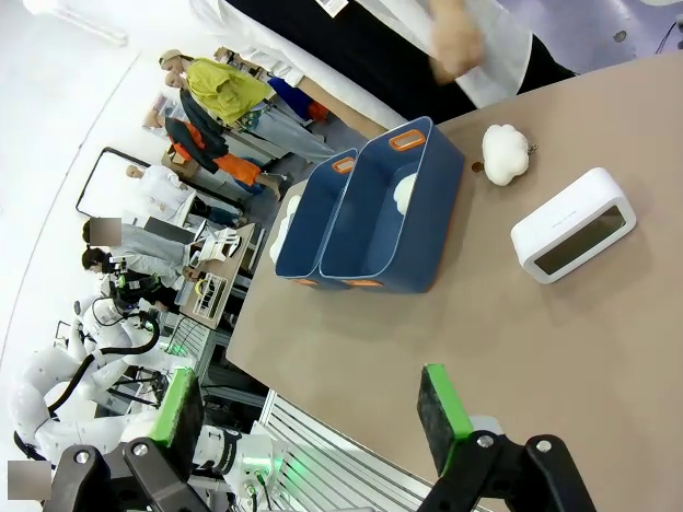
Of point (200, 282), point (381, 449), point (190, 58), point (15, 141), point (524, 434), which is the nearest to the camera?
point (524, 434)

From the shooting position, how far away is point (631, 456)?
255 millimetres

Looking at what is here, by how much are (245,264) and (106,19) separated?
426.9cm

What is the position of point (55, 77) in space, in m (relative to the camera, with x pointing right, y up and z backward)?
(-3.596, 2.281, -3.679)

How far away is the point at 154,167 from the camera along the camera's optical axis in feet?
15.141

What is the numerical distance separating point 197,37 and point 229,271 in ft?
12.577

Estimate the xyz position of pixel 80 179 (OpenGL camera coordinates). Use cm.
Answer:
(-312.7, 93.1, -396.4)

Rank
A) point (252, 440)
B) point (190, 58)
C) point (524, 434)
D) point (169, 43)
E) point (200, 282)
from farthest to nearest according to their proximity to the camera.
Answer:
point (169, 43), point (190, 58), point (200, 282), point (252, 440), point (524, 434)

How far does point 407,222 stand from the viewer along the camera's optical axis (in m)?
0.534

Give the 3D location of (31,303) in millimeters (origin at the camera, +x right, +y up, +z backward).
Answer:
(-3525, -516, -3485)

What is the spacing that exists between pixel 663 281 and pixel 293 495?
2.994 ft

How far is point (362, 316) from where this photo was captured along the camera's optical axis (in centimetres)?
68.9

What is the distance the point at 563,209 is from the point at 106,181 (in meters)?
5.019

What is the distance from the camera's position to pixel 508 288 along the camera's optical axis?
1.519ft

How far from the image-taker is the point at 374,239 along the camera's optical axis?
2.418 feet

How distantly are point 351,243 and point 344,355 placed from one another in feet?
0.662

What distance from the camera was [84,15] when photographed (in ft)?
12.022

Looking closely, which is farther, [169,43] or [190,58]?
[169,43]

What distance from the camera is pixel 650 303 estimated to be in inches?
11.90

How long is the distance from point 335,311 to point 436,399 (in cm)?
65.7

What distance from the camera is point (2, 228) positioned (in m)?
3.302

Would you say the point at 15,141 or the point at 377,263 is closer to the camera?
the point at 377,263
